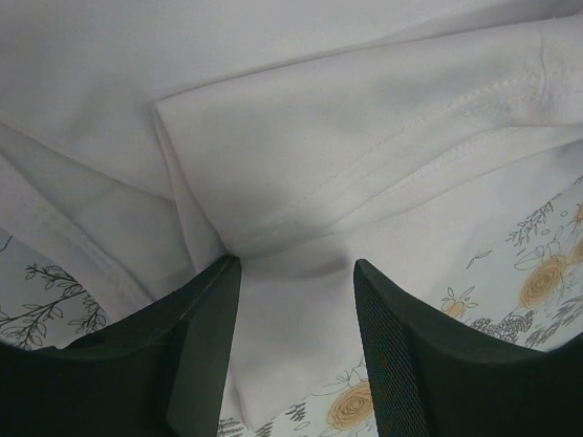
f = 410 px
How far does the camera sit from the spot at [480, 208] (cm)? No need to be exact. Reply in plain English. Along the camera's viewing axis, the spot at [480, 208] is 19 cm out.
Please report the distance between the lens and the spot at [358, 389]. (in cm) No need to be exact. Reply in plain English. The estimated depth of the spot at [358, 389] from the camera is 23 cm.
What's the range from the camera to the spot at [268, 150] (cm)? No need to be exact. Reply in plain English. Looking through the camera, the spot at [268, 150] is about 13 cm away.
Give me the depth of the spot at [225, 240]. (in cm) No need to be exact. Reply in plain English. The depth of the spot at [225, 240] is 14 cm.
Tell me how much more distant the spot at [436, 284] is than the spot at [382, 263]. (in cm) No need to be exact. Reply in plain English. Seen from the camera, the spot at [436, 284] lies further off than the spot at [382, 263] by about 3 cm.
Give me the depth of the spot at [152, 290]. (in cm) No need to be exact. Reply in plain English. The spot at [152, 290] sits 14 cm from the camera.
